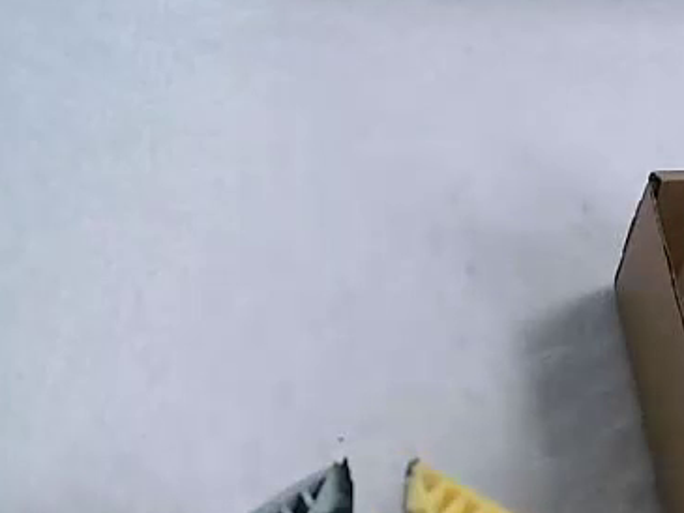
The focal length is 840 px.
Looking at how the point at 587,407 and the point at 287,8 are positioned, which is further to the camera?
the point at 287,8

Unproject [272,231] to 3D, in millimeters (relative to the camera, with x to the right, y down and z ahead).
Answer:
(-25, -9, 314)

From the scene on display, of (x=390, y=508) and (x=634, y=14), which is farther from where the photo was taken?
(x=634, y=14)

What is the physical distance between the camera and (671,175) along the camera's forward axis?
0.846ft

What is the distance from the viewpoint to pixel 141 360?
278 mm

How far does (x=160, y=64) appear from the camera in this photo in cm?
37.8

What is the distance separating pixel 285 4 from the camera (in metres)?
0.41

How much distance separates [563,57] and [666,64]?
0.05 meters

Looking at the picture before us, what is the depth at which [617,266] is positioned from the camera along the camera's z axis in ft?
0.98

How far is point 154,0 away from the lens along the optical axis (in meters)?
0.41

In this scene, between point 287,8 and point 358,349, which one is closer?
point 358,349

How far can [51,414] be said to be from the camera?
265 mm

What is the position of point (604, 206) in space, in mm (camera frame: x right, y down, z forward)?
(100, -19, 320)

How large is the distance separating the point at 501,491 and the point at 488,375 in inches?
1.63

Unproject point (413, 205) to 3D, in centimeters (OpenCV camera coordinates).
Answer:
(2.7, -2.0, 32.2)

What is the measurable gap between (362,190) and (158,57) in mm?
117

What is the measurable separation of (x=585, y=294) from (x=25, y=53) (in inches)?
10.14

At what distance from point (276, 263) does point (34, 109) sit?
5.08 inches

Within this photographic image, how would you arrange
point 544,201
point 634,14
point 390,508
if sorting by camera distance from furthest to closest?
point 634,14, point 544,201, point 390,508

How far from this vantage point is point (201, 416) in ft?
0.86

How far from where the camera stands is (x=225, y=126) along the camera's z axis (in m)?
0.35

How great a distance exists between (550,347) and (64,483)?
15.7cm

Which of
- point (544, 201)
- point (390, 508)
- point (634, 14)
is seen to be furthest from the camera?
point (634, 14)
